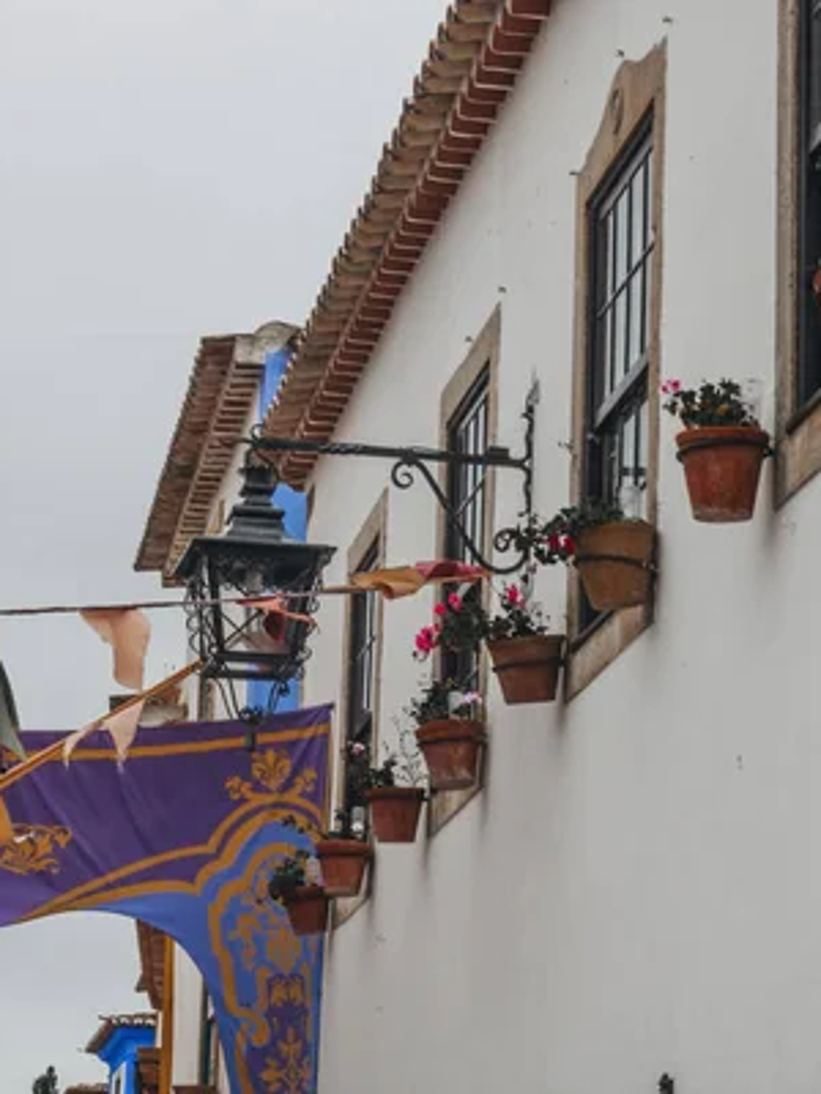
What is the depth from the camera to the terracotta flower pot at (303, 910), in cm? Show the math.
Opposite edges: (306, 886), (306, 936)
Physical size across the view ≈ 22.5 cm
Size in pixels = 936 - 886 = 50 px
Focal length ≈ 3220 px
Distance = focal length * physical size / size in pixels = 3220 * 22.5 / 50 = 1449.0 cm
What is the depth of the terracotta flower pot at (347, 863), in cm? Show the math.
Opposite edges: (343, 837), (343, 898)
Physical size across the view ≈ 26.3 cm
Size in pixels = 898 - 837 = 61 px
Distance = focal length * physical size / size in pixels = 3220 * 26.3 / 61 = 1388.3 cm
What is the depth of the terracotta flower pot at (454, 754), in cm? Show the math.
Opposite edges: (451, 717), (451, 791)
Physical size across the view ≈ 27.0 cm
Size in pixels = 791 - 717 = 74 px
Distance = focal length * physical size / size in pixels = 3220 * 27.0 / 74 = 1174.9 cm
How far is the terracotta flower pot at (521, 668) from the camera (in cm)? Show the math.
Opposite edges: (487, 649), (564, 649)
Physical size across the view ≈ 25.3 cm
Size in pixels = 564 - 487 = 77 px
Distance = focal length * physical size / size in pixels = 3220 * 25.3 / 77 = 1058.0 cm
